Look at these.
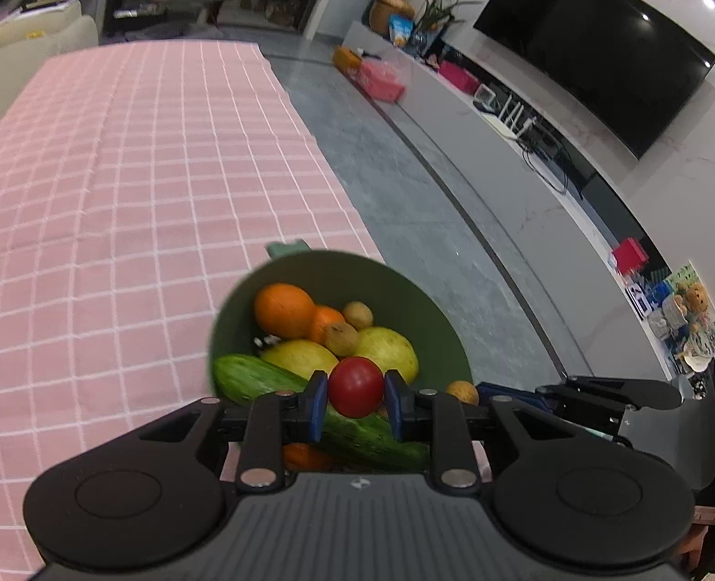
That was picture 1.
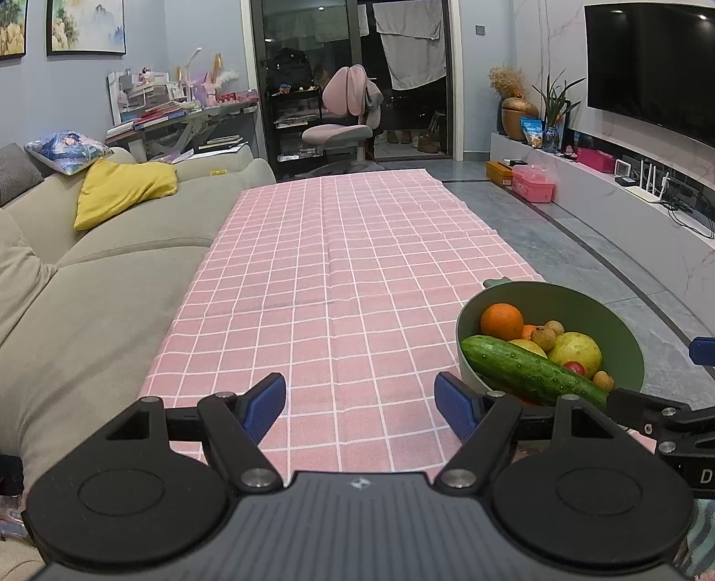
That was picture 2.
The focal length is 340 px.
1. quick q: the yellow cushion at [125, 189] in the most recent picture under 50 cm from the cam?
No
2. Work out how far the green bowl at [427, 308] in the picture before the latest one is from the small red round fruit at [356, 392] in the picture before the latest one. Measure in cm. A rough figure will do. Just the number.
16
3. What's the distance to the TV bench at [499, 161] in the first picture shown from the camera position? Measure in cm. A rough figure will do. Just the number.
141
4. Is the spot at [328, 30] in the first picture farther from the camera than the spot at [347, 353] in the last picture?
Yes
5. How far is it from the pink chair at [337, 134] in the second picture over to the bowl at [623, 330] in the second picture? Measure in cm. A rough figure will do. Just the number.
214
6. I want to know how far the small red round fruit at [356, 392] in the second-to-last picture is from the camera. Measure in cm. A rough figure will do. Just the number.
14
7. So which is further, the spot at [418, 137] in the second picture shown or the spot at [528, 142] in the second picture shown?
spot at [418, 137] in the second picture shown
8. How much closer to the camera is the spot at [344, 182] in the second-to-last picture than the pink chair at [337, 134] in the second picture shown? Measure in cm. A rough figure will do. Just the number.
90
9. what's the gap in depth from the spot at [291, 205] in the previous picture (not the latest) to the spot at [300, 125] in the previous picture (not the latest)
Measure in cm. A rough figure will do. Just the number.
12
